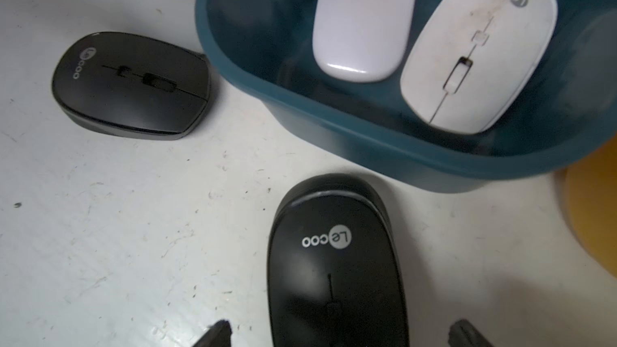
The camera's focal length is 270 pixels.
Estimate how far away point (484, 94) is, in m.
0.134
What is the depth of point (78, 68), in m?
0.156
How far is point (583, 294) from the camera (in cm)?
12.5
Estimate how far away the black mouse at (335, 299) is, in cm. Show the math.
Physical span ~ 5.6 cm
Endpoints: (269, 308), (403, 291)
Span in the image = sqrt((403 - 269)**2 + (308 - 291)**2) = 135 px
Distance = focal length * physical span / span in the image = 270 * 5.6 / 135 = 11.2 cm
